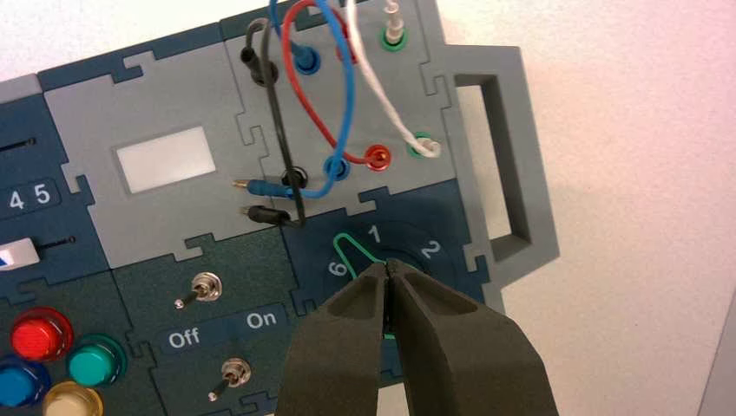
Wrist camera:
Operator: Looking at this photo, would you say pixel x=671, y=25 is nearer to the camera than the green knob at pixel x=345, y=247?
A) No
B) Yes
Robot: A)
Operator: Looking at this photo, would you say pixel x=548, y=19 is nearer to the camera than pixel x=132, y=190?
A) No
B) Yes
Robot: A)
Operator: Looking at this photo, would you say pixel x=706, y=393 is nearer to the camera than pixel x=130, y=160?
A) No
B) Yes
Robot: A)
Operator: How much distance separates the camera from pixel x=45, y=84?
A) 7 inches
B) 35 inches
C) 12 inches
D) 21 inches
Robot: A)
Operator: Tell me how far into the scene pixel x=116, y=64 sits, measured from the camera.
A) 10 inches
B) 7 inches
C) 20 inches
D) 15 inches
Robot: B)
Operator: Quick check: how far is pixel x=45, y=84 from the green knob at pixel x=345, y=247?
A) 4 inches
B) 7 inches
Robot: B)
